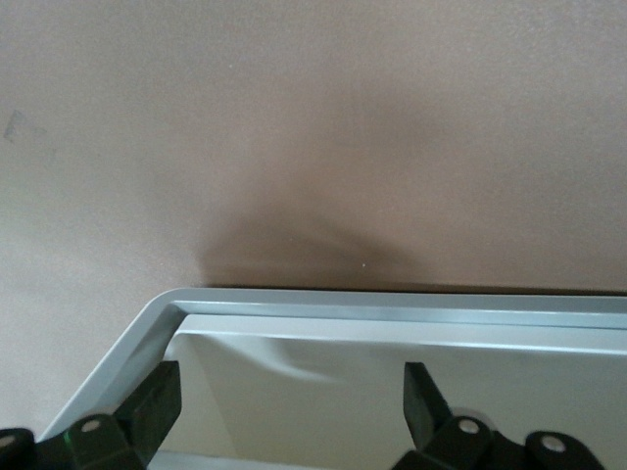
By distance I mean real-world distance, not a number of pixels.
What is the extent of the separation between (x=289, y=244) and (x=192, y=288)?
58mm

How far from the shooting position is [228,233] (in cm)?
18.4

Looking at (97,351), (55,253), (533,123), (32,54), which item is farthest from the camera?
(97,351)

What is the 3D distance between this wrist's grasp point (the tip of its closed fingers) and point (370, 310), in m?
0.05

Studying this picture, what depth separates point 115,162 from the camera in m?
0.18

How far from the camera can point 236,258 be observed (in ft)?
0.63

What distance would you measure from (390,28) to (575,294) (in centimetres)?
13.4

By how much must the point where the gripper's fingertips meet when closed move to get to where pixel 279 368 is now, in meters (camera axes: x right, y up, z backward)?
(-0.008, -0.001, -0.021)

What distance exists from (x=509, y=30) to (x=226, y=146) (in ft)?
0.36

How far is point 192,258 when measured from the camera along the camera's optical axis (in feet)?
0.65

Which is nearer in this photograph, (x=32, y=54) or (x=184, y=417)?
(x=32, y=54)

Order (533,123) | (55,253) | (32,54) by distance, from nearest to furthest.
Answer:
(533,123)
(32,54)
(55,253)

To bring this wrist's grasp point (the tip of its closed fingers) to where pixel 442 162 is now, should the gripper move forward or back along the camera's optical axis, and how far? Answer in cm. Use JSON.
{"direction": "back", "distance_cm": 2.0}

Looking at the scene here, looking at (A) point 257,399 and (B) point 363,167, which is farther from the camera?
(A) point 257,399

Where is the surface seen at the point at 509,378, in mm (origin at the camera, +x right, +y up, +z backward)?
(82, -59, -159)

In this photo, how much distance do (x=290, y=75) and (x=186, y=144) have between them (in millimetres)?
56

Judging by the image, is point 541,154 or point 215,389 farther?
point 215,389

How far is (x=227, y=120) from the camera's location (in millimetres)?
153

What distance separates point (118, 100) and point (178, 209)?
2.08 inches

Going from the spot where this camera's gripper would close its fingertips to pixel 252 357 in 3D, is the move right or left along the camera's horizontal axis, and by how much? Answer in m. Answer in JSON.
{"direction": "left", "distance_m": 0.021}

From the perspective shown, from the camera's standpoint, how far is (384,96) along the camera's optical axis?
0.447 feet

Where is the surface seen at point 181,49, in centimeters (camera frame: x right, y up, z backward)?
(-5.1, 7.2, -14.2)

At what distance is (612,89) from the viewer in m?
0.12

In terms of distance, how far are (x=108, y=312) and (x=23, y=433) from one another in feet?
0.49

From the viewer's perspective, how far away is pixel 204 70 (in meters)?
0.14

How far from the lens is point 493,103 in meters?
0.13

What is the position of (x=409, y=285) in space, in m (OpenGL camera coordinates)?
(0.043, -0.022, -0.178)
